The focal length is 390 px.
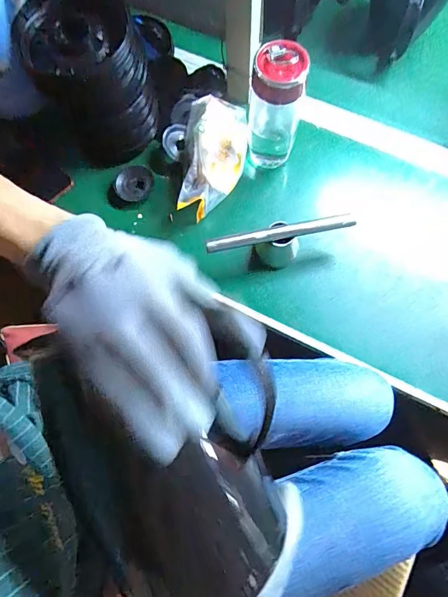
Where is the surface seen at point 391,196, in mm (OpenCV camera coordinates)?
(281, -172, 662)

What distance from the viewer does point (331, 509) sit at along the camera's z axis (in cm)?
38.7

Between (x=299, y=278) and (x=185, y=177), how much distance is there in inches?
8.65

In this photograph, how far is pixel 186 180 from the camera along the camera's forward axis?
563 millimetres

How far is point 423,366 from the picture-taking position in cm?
53.5

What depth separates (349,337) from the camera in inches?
21.83

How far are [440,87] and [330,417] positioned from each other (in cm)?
59.9

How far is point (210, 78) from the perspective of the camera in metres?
0.662

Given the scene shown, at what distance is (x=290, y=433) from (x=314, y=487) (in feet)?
0.219

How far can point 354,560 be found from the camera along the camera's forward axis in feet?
1.212

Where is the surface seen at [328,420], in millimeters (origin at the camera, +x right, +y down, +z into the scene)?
(121, 141, 456)

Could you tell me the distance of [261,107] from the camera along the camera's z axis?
1.719ft

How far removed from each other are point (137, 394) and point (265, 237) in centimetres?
35.7

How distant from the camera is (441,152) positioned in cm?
70.6

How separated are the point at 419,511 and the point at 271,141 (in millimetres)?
496

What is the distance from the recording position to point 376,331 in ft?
1.802

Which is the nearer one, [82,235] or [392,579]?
[82,235]

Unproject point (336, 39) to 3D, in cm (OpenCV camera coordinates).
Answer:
(20.6, -47.3, 72.0)

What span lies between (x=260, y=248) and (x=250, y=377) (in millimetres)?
343

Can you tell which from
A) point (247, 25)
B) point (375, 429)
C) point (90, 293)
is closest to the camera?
point (90, 293)

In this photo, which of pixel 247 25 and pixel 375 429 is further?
pixel 247 25

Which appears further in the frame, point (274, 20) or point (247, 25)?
point (274, 20)

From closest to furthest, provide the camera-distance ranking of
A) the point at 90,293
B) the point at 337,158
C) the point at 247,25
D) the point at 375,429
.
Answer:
the point at 90,293
the point at 375,429
the point at 247,25
the point at 337,158
